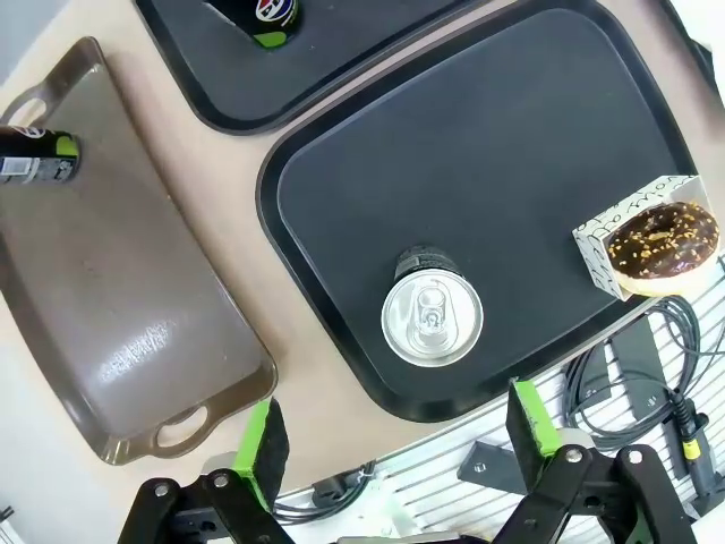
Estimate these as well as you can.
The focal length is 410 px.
- Tell me the distance from the viewpoint to the spot at pixel <665, 398>.
- 18 in.
- So how far away from us is the spot at pixel <95, 421> in this picture?
- 15 in.
- Give me the range from the camera to the spot at pixel <290, 149>.
- 12 in.
